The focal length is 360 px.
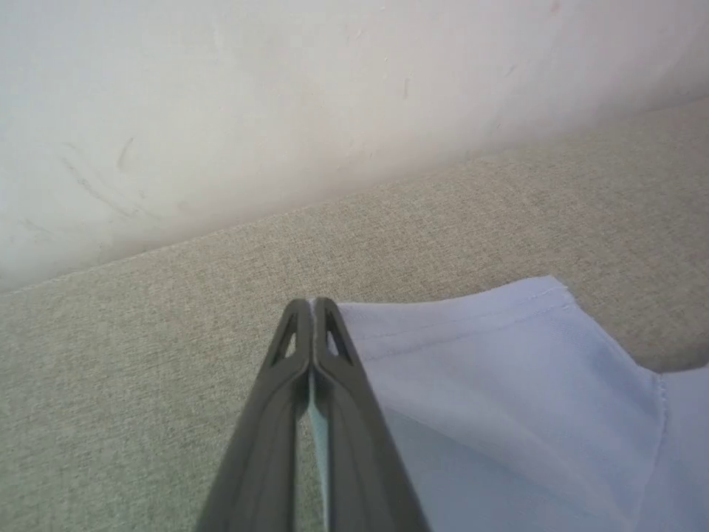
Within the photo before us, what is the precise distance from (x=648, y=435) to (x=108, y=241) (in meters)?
0.40

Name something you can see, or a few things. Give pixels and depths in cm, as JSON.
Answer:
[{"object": "garment", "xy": [502, 369], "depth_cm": 17.8}, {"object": "pale wall", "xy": [222, 111], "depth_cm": 25.5}]

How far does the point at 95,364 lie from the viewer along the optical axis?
175mm

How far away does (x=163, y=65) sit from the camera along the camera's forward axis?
214 millimetres

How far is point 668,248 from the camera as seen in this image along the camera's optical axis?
218 mm

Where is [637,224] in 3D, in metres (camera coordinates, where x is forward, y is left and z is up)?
(0.229, -0.171, 0.025)

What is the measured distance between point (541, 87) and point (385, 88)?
159mm

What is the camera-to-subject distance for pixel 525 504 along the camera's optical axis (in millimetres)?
145

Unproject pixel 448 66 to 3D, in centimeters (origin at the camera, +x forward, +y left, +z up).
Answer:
(28.7, -7.4, 15.7)

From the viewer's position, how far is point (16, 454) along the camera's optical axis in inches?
5.85

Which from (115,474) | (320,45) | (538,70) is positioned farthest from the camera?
(538,70)

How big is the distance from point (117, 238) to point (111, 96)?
14.8cm

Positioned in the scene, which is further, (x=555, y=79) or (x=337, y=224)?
(x=555, y=79)

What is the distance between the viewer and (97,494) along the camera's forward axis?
142 mm

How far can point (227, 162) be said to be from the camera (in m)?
0.30

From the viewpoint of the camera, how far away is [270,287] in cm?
20.1

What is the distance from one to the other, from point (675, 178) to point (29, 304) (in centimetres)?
42.6

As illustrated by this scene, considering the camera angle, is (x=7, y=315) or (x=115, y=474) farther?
(x=7, y=315)
